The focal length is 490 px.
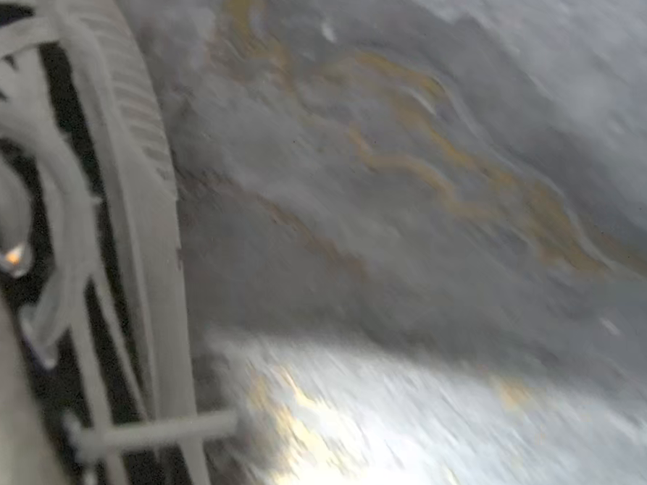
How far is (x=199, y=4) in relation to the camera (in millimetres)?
151

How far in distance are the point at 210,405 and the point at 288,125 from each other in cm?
8.8

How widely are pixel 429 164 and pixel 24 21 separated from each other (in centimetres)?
11.6

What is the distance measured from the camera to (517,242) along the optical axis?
15.7 centimetres

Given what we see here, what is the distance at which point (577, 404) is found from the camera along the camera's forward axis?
0.160 meters

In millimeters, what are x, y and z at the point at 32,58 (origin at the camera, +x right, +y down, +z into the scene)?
(-66, -40, 97)

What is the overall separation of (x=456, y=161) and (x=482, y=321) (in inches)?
1.64

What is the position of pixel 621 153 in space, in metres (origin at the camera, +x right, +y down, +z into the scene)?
(0.071, -0.022, 0.156)

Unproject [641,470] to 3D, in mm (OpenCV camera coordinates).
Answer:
(73, 52, 161)

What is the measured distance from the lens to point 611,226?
0.157 metres

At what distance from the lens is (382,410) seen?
0.527ft

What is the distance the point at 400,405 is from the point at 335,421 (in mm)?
19

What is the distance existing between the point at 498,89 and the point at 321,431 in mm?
104

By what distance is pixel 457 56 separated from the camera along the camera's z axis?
0.153 m

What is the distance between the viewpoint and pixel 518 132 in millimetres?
155

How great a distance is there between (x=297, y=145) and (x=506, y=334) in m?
0.074

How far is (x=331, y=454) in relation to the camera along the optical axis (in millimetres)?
162

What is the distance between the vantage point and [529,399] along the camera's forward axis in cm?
16.0
